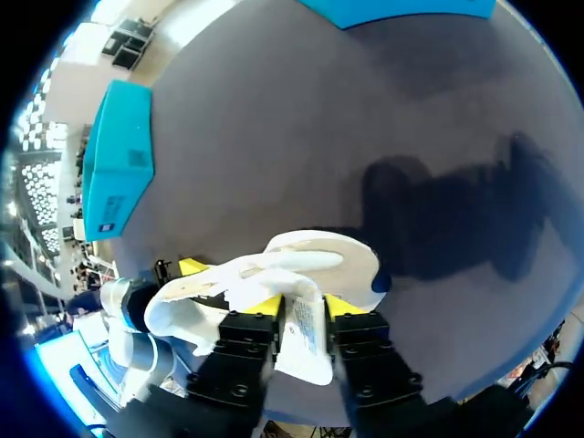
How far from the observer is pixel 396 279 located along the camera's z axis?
0.581ft

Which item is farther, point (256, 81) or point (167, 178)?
point (167, 178)

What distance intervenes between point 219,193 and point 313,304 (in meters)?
0.196

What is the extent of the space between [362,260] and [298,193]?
3.73 inches

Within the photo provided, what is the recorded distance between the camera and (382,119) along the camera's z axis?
0.162 meters

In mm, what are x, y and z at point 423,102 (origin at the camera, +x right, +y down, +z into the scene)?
(125, -128, 144)

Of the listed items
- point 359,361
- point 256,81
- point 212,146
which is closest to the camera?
point 359,361

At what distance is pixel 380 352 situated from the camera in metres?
0.062

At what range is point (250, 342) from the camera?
72 mm

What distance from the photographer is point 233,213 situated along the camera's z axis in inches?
9.08

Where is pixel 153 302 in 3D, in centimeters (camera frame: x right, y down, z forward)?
(-18.8, 9.7, 16.9)

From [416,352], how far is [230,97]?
427 millimetres

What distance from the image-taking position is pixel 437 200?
156 millimetres

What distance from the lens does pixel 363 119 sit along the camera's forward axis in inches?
6.63

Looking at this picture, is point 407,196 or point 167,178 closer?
point 407,196

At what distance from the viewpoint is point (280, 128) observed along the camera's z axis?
0.197 meters

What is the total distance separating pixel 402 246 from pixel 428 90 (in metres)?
0.175
